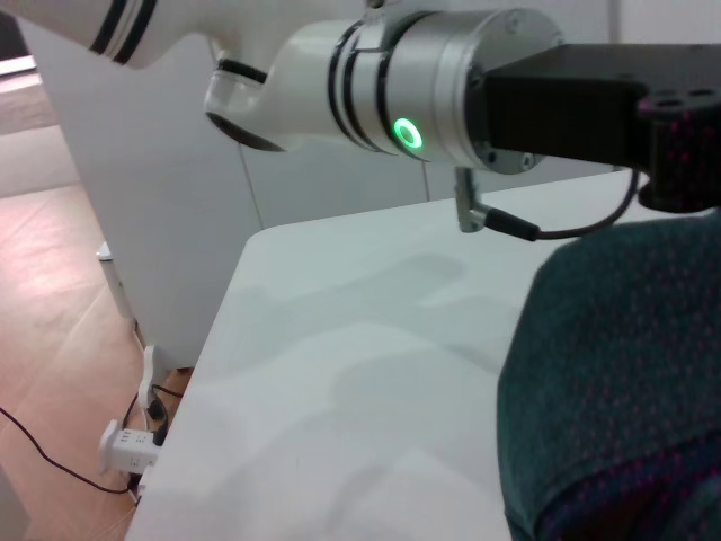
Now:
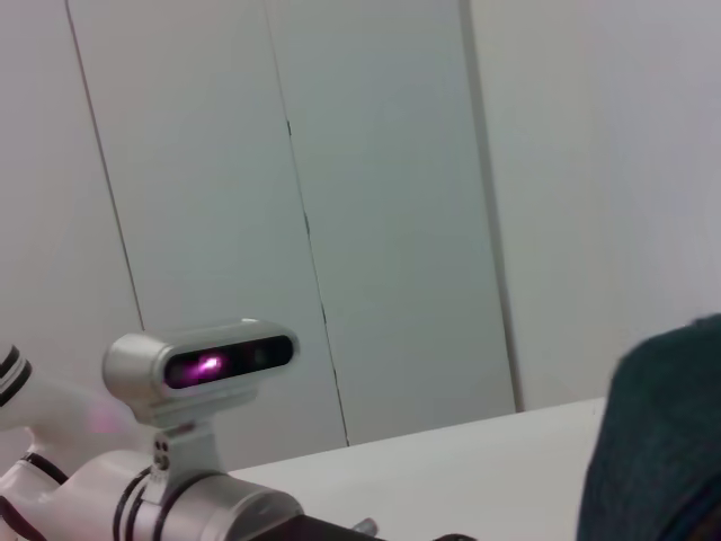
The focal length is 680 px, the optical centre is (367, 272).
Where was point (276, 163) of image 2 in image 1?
out of view
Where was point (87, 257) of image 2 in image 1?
out of view
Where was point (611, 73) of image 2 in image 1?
out of view
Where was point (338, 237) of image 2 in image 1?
out of view
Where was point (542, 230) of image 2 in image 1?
out of view
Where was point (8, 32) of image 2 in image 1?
out of view
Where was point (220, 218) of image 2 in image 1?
out of view
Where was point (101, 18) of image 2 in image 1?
out of view
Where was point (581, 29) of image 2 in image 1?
out of view
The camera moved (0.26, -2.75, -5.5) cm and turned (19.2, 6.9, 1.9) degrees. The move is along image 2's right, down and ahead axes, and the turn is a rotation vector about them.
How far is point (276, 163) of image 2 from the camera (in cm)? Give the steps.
In image 1: out of view, so can't triangulate
Depth by eye: about 128.2 cm
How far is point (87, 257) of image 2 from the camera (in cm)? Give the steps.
In image 1: out of view, so can't triangulate
Depth by eye: about 130.4 cm
